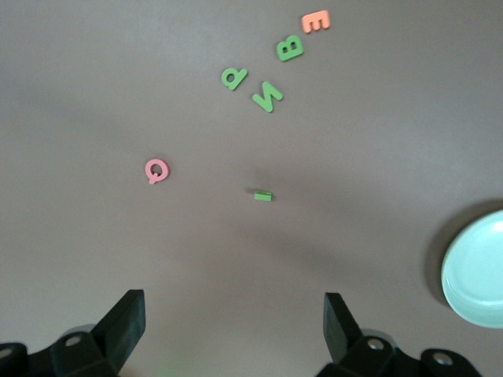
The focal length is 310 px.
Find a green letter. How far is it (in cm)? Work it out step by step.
Position in the image: (269, 90)
Edge pixels: (260, 106), (274, 87)
Span in pixels = sqrt((274 - 260)**2 + (106 - 87)**2) = 24 px
Actual span ~ 3.1 cm
Depth = focal length * actual span / span in pixels = 310 * 3.1 / 24 = 40.0 cm
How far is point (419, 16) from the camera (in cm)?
38.7
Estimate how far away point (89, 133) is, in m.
0.432
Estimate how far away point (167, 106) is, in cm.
42.0
